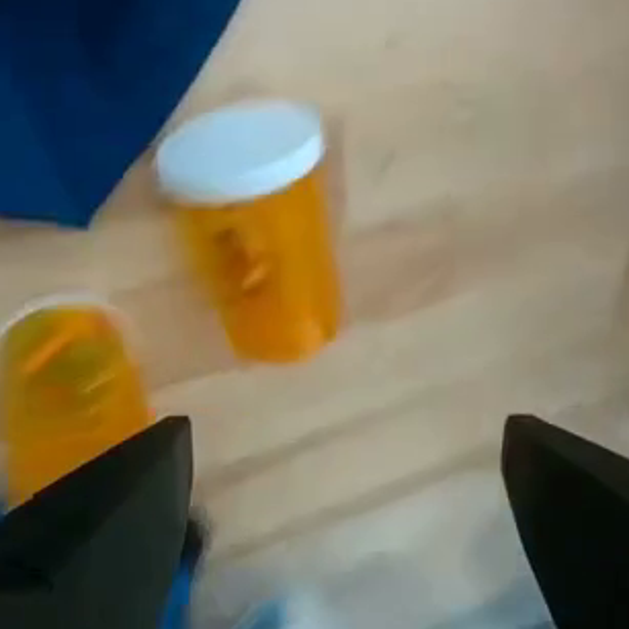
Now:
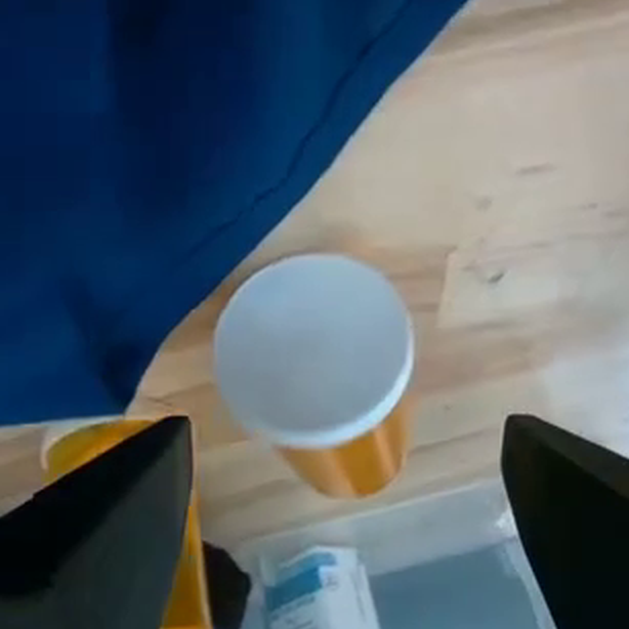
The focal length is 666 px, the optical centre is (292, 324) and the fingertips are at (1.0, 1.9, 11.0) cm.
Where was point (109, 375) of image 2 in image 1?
[67, 187]
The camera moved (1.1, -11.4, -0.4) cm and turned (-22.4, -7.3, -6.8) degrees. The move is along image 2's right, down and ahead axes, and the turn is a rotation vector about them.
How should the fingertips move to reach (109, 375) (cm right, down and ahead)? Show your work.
In image 1: (67, 187)
Lens distortion: small
Corrected for the turn = (67, 187) rotated by (22.4, 7.3, 6.8) degrees = (164, -140)
Disparity in y = -140 − 375 = -515 px
Pixels from centre = -140 − 324 = -464 px
Depth = (focal length × move down − pixels from centre × move ahead) ÷ disparity = (666 × (-11.4) − (-464) × (-0.4)) ÷ (-515) = (-7592.4 − 185.6) ÷ (-515) = -7778 ÷ (-515) = 15.1 cm
Right of the camera = (x − centre x) × depth ÷ focal length = (109 − 292) × 15.1 ÷ 666 = -4.1 cm
Down from the camera = (y − centre y) × depth ÷ focal length = (375 − 324) × 15.1 ÷ 666 = 1.2 cm
Offset = (right, down, depth) − fingertips = (-4.1, 1.2, 15.1) − (1.0, 1.9, 11.0) = (-5.1, -0.7, 4.1) cm
Between the fingers? no
